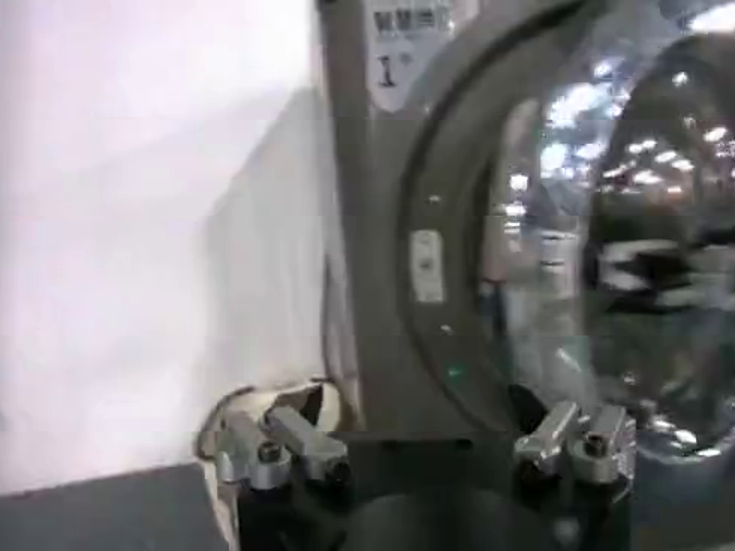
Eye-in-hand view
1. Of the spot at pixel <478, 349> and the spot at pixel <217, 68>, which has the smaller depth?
spot at pixel <478, 349>
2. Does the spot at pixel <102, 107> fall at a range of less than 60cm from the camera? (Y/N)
N.
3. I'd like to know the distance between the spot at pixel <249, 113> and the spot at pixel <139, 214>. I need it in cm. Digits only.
36
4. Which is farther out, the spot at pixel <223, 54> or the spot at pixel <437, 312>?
spot at pixel <223, 54>
